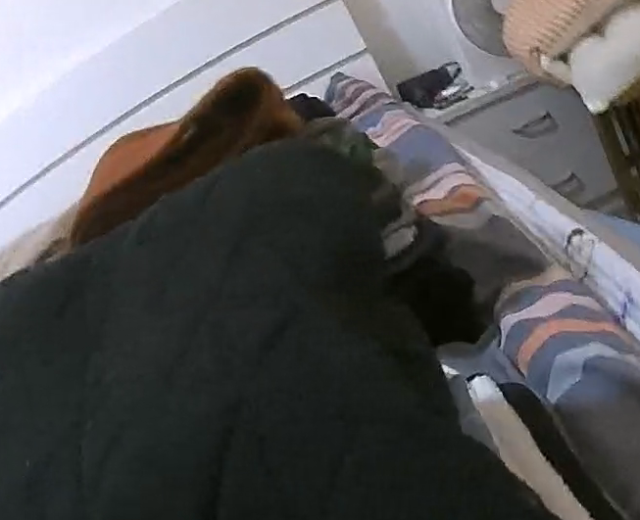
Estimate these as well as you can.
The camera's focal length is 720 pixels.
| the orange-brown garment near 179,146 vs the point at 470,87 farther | point at 470,87 |
